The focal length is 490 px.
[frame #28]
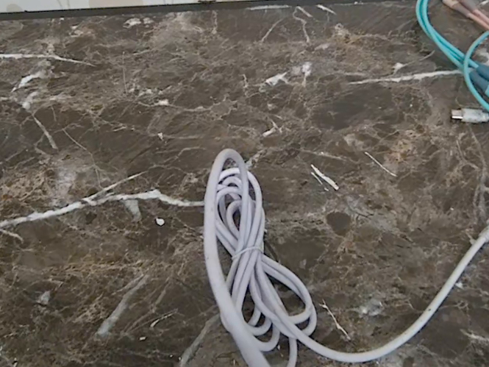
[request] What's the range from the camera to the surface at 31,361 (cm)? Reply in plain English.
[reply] 30.1 centimetres or so.
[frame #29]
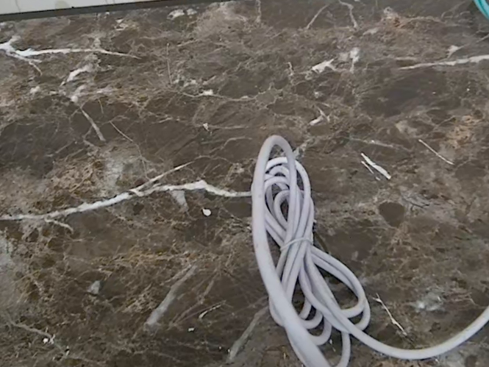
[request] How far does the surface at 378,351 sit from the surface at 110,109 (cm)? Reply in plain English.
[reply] About 26.4 centimetres apart.
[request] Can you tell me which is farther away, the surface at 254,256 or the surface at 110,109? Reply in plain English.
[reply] It would be the surface at 110,109.
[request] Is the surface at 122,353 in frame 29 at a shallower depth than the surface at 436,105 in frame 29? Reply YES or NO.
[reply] YES
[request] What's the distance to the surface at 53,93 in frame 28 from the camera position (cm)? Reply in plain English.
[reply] 41.9 centimetres.
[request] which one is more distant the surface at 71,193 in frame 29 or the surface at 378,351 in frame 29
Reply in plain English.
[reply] The surface at 71,193 in frame 29 sits farther back.
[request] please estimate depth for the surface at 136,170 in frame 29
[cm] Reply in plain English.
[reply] It's 36.8 centimetres away.
